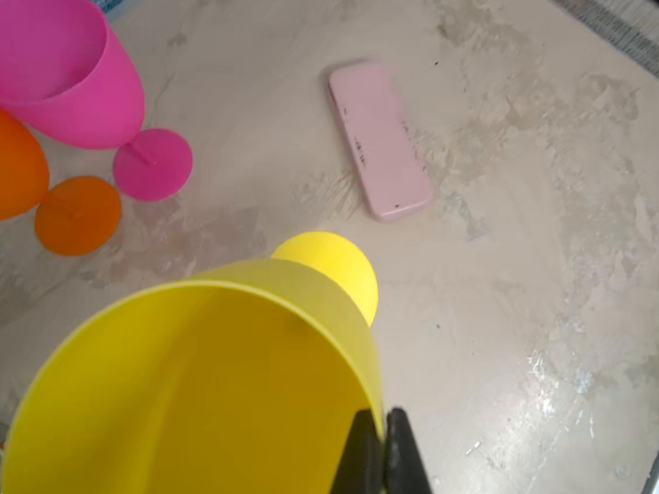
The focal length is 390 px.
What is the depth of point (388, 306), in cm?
38.0
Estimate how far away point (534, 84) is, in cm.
48.2
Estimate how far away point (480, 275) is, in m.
0.401
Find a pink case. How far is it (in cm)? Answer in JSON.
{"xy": [381, 141], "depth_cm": 39.9}
